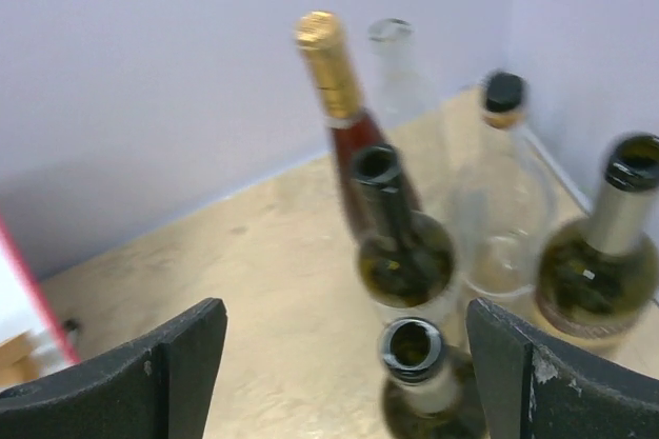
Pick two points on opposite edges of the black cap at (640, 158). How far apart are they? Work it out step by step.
True span ≈ 2.9 cm
Endpoints: (632, 192), (646, 133)
Apparent span = √((646 − 632)² + (192 − 133)²) = 61 px
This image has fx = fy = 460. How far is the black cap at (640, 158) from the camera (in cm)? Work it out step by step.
Distance = focal length × true span / apparent span = 460 × 2.9 / 61 = 21.9 cm
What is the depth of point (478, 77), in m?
0.66
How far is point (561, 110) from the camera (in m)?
0.56
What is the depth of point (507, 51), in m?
0.64
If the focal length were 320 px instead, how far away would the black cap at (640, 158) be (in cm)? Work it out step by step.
Distance = focal length × true span / apparent span = 320 × 2.9 / 61 = 15.2 cm
